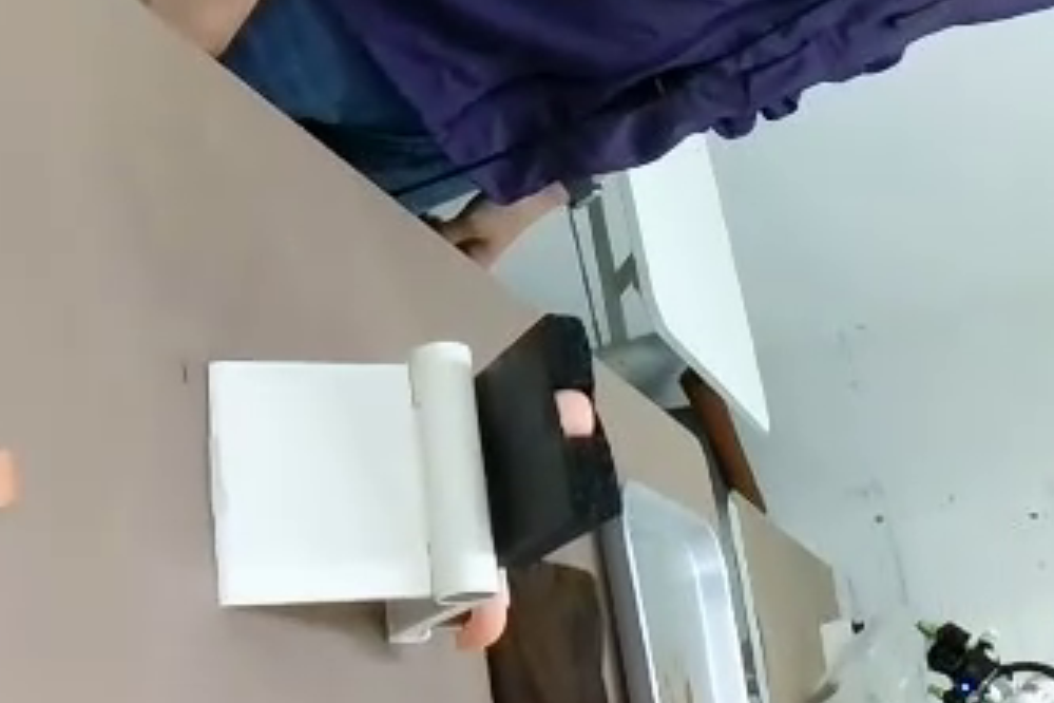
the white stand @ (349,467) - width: 0.109 metres
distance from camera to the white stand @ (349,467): 0.462 metres
